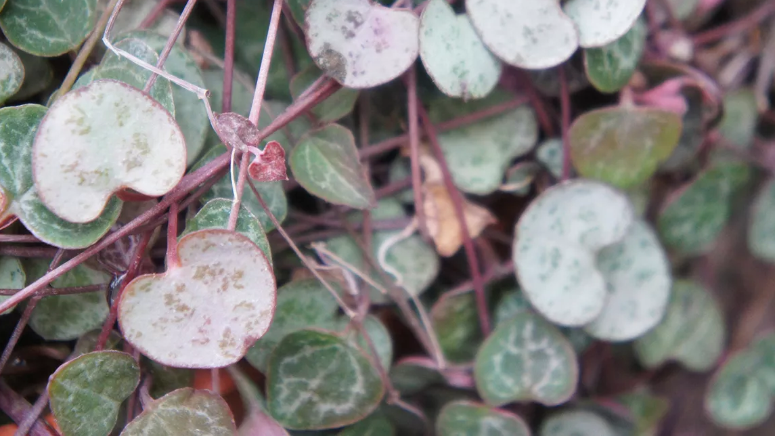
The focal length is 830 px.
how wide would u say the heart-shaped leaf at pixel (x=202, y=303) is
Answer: 0.018m
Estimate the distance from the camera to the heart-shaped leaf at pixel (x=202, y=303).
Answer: 0.097m
